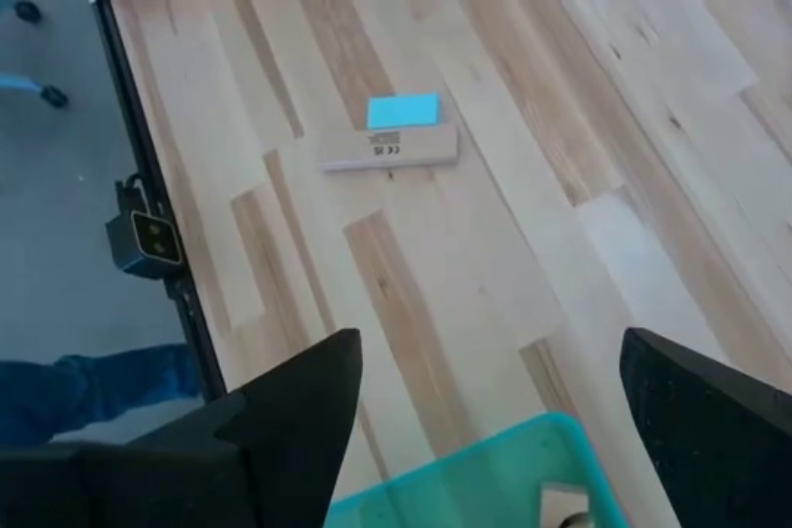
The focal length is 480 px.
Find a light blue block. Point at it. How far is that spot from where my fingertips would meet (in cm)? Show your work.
Where the fingertips would meet: pixel (493, 350), depth ≈ 10.9 cm
Light blue block: pixel (394, 111), depth ≈ 41.0 cm
Forward = object depth − fingertip depth = 41.0 − 10.9 = 30.1 cm
Right of the fingertips ≈ -5.5 cm
Down from the fingertips ≈ -15.3 cm
Straight-line distance = √(forward² + right² + down²) = √(30.1² + (-5.5)² + (-15.3)²) = 34.2 cm
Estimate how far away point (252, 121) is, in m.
0.452
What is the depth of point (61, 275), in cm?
159.2
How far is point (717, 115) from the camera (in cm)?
37.3
